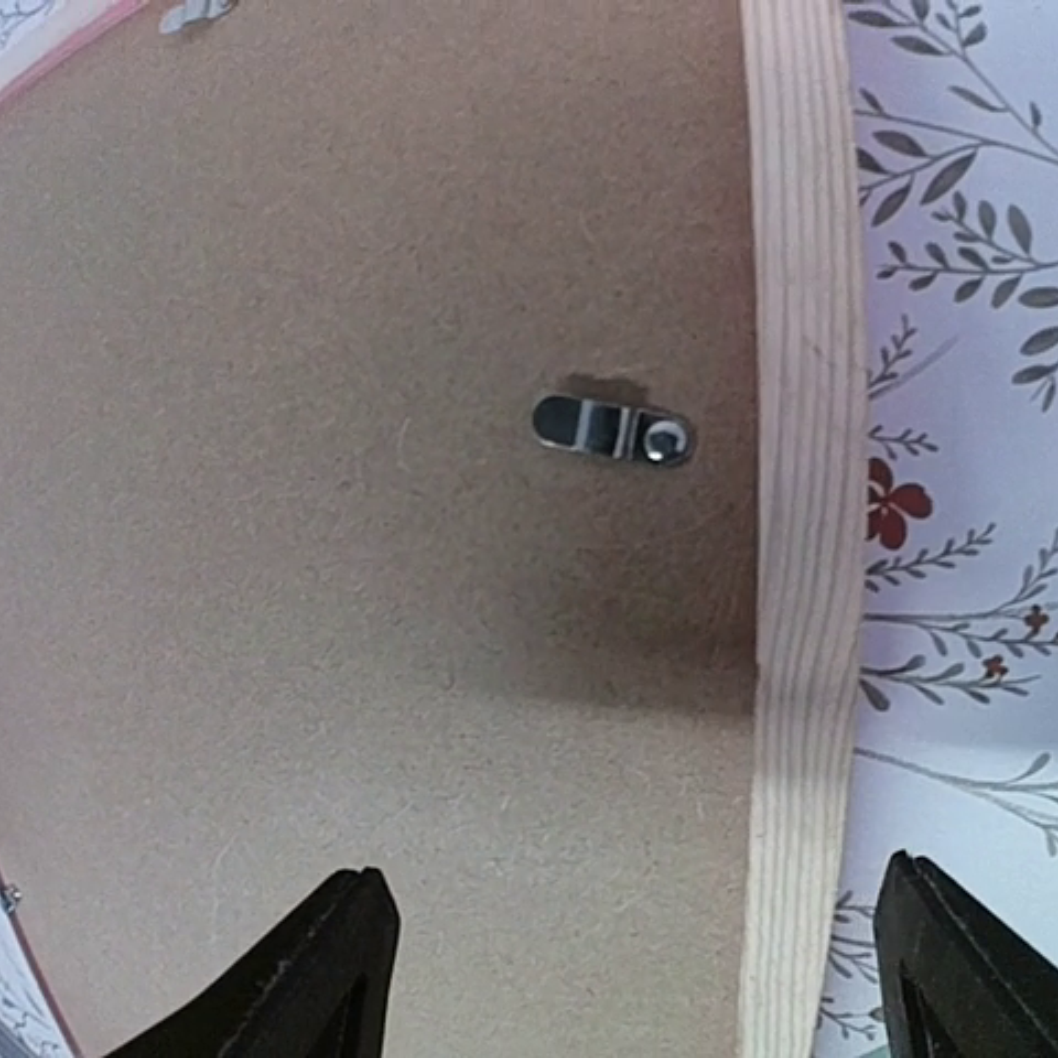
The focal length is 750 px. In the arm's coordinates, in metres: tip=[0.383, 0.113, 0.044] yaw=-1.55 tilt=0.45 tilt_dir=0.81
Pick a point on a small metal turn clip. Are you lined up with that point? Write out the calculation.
Small metal turn clip: pixel (589, 428)
Where the gripper would land: (692, 799)
Offset right in the picture ≈ -0.016 m
Offset up in the picture ≈ 0.064 m
Picture right, in the arm's axes = (cos(yaw), sin(yaw)) = (cos(-1.55), sin(-1.55)) = (0.021, -1.000)
Picture up, in the arm's axes = (-sin(yaw), cos(yaw)) = (1.000, 0.021)
Move = offset right · picture right + offset up · picture up = -0.016 · (0.021, -1.000) + 0.064 · (1.000, 0.021) = (0.064, 0.017) m
New position = tip + move = (0.383, 0.113) + (0.064, 0.017) = (0.447, 0.130) m
Length of the move = √(0.064² + 0.017²) = 0.066 m
Lined up (within 0.02 m)? 0.066 ≥ 0.02, so no
